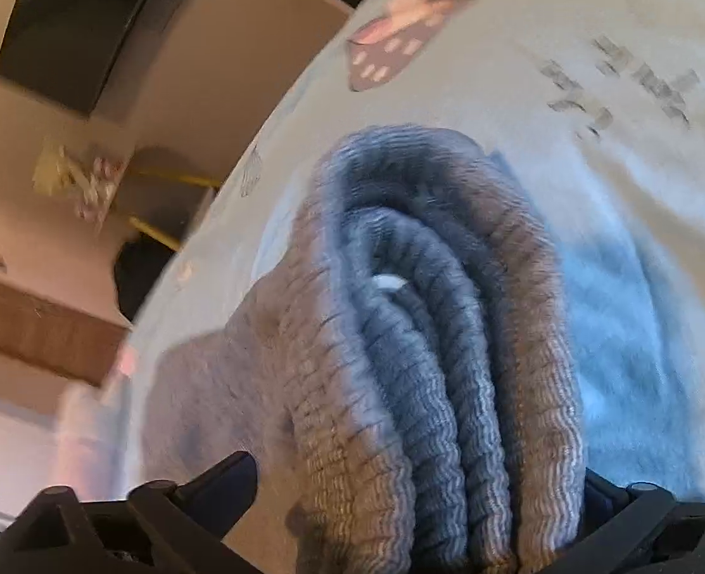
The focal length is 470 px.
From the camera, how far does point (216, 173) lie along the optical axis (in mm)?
2087

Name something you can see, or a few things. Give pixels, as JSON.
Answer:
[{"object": "stacked ribbed waistband", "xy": [424, 361]}]

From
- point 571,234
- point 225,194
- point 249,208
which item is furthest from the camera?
point 225,194

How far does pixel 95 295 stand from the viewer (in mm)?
2646

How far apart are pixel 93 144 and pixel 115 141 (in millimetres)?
118

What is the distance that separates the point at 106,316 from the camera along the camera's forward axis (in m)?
2.790

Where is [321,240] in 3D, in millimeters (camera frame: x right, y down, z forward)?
(-7, -10, 101)

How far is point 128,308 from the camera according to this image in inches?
84.98

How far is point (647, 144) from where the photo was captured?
0.135 meters

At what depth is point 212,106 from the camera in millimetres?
1846

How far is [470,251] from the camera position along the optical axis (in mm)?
110

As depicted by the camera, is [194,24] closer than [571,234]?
No

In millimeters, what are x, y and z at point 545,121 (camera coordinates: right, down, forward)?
(78, -72, 180)

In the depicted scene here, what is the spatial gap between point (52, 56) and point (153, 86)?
1.577ft

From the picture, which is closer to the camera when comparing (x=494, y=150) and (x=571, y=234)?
(x=571, y=234)

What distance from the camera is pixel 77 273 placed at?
2493mm

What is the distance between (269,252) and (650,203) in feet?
1.008

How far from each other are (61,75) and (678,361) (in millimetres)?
2108
